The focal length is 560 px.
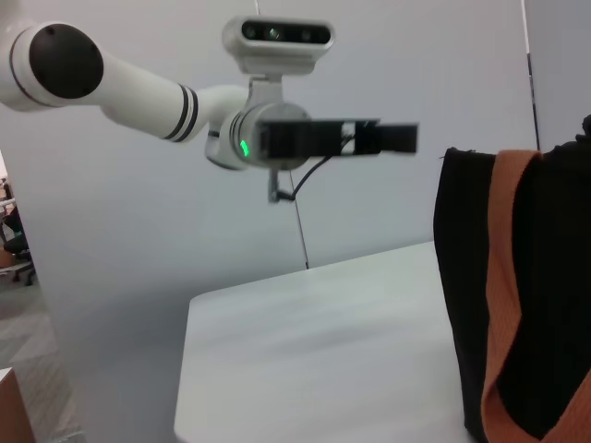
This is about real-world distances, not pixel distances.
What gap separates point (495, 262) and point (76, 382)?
74.3 cm

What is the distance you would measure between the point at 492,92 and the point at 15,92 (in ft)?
2.264

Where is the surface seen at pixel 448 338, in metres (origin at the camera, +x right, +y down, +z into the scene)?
(0.144, 0.114, 0.554)

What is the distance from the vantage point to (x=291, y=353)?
0.585 meters

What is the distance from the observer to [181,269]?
0.858 metres

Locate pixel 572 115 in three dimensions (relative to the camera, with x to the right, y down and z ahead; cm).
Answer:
(41.8, -16.6, 87.4)

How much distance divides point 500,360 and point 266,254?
23.20 inches

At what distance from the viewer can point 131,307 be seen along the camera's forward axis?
2.808 ft

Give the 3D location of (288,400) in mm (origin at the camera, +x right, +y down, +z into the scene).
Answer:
(-12, 155, 490)

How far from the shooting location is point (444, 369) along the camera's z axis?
0.495 meters

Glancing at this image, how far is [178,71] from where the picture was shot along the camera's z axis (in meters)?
0.799

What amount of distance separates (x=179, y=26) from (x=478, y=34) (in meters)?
0.447

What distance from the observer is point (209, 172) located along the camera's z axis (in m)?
0.836

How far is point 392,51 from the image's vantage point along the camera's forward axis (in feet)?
2.767

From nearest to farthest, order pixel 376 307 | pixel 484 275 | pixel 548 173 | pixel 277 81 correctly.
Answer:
pixel 548 173, pixel 484 275, pixel 277 81, pixel 376 307

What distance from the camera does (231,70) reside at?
80.9 centimetres

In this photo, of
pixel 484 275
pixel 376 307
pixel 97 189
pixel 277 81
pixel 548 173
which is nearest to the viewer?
pixel 548 173

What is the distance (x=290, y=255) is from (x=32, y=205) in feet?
1.253

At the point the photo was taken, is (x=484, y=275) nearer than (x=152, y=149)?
Yes

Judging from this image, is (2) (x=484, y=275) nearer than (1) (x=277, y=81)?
Yes

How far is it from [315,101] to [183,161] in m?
0.216

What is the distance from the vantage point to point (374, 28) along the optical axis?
0.832 m

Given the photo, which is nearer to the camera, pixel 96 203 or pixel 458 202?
pixel 458 202
